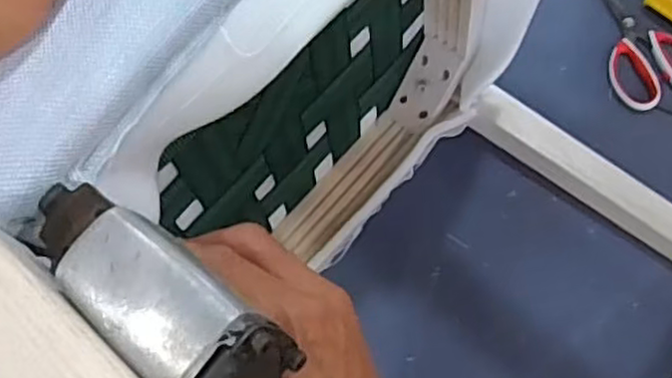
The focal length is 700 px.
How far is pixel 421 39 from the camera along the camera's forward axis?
2.391ft

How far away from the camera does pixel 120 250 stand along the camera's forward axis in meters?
0.269

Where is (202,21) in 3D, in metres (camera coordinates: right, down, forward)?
(-0.062, -0.079, 0.333)

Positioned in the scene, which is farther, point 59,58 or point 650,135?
point 650,135

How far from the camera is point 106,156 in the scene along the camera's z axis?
0.333 m

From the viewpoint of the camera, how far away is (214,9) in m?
0.334

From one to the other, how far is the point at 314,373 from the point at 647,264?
517 millimetres

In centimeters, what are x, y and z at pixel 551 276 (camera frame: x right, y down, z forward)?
(22.4, 9.1, 72.1)

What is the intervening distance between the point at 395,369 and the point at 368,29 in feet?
1.080

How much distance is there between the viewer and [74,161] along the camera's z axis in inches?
12.67

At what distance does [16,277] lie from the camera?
0.269 m

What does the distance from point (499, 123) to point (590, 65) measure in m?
0.157

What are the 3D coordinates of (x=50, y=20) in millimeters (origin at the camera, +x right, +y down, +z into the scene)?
(-127, -75, 321)

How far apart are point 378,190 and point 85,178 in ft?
1.440

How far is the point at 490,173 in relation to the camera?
76.0 centimetres

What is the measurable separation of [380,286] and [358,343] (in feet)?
1.309

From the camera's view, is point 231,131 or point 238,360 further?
point 231,131

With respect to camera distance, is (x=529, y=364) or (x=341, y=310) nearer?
(x=341, y=310)

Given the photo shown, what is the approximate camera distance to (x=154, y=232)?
28.2cm

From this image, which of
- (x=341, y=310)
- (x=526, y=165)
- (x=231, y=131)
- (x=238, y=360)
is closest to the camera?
(x=238, y=360)

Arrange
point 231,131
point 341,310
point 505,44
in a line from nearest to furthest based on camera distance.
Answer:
point 341,310 → point 231,131 → point 505,44

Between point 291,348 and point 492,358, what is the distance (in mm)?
481

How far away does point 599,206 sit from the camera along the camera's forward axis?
0.722 meters
